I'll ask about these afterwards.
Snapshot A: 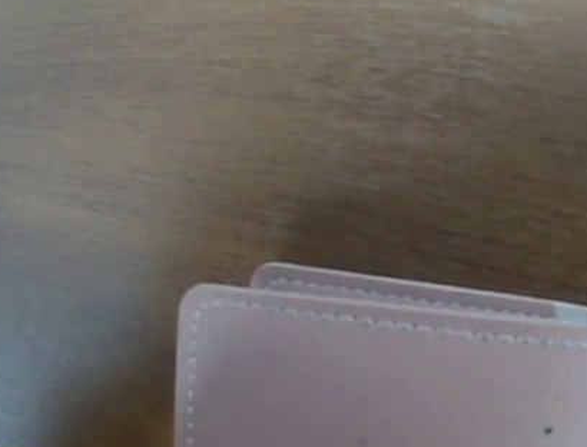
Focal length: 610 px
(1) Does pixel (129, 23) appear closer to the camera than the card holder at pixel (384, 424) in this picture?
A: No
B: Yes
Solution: A
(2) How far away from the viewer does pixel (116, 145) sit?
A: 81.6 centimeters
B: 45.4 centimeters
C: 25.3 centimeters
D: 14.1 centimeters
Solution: D
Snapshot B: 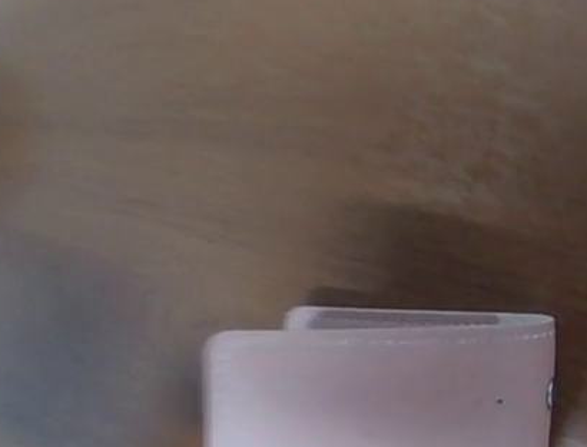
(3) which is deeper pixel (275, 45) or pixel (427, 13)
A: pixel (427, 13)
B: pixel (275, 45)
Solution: B
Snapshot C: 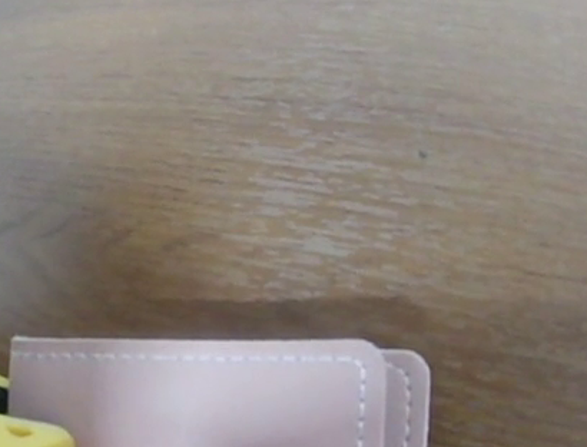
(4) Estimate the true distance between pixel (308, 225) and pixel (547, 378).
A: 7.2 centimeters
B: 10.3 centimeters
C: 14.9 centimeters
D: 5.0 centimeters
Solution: D
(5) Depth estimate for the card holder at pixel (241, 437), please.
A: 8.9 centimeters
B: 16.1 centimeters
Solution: A
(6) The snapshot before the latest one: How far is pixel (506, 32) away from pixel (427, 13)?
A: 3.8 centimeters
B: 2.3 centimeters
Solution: B
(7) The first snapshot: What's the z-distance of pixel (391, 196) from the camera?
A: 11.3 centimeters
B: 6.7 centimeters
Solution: A
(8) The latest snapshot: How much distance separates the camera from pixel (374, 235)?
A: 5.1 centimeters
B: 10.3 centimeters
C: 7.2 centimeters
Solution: B
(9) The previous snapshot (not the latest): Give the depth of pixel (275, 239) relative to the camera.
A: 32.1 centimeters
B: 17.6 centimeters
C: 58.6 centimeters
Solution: B
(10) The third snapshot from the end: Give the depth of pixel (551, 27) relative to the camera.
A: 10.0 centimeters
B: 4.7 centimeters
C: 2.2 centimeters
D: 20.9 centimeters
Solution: A
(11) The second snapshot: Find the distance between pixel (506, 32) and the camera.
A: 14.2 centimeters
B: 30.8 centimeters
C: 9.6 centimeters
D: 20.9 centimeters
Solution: A
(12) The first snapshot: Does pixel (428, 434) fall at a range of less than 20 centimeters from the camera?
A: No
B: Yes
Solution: B
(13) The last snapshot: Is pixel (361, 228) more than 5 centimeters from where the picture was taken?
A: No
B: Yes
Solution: B
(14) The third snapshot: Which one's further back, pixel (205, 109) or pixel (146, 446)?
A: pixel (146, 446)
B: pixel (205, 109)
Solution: B
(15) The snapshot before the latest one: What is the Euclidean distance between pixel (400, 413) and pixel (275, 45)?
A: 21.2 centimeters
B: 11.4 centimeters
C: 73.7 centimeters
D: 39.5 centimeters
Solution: B
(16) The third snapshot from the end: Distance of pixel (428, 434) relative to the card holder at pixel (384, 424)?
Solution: 0.8 centimeters
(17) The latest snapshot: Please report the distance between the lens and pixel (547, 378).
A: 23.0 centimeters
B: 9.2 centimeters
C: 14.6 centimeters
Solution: B
